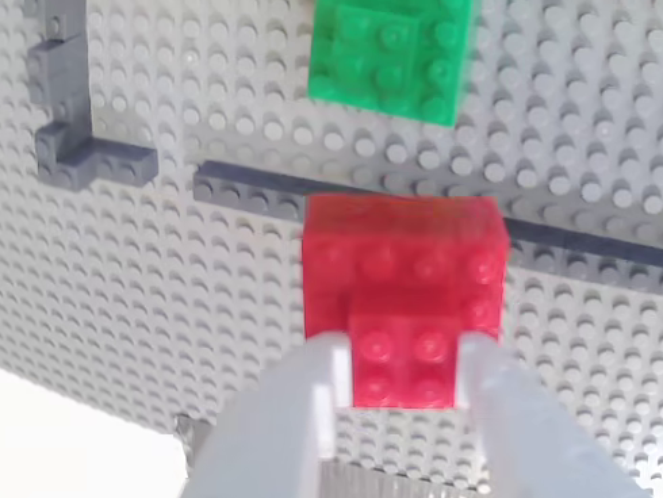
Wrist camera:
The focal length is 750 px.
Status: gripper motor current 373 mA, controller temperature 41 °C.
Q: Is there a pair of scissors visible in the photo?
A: No
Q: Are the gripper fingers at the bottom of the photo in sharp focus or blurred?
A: Blurred
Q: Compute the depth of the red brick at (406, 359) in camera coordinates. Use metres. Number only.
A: 0.117
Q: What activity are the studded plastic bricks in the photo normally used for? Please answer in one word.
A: Building
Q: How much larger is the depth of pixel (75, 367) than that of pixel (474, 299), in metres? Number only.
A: 0.159
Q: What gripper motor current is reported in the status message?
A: 373 mA
